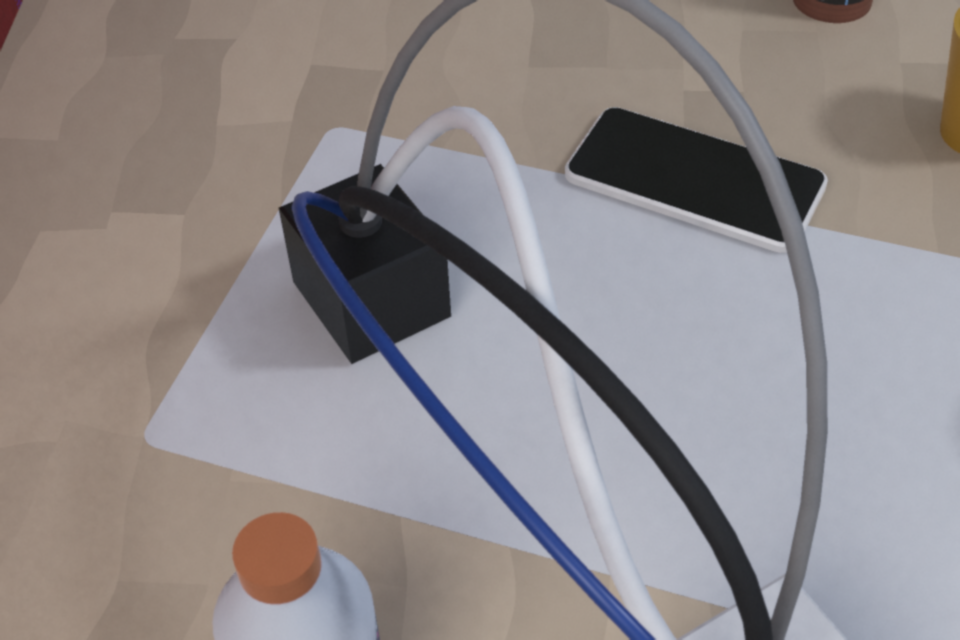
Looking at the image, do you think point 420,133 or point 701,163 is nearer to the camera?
point 420,133

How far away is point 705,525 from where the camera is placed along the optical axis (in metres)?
0.449

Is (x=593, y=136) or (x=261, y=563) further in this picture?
(x=593, y=136)

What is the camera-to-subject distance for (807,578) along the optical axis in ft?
2.083

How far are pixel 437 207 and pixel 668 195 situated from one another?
0.138m

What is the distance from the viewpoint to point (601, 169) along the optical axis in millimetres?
809

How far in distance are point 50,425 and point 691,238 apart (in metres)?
0.373

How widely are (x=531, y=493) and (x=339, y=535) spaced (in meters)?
0.098

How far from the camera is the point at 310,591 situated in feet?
1.573

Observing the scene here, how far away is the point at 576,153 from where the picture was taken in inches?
32.23

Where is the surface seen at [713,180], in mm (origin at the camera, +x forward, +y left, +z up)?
(800, -140, 84)

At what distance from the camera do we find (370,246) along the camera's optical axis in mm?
695

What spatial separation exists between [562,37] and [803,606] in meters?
0.476

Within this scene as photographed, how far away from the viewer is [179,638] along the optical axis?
2.048 ft

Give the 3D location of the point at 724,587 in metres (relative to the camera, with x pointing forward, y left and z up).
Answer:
(0.633, -0.116, -0.127)

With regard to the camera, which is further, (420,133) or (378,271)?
(378,271)

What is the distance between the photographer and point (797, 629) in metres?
0.547
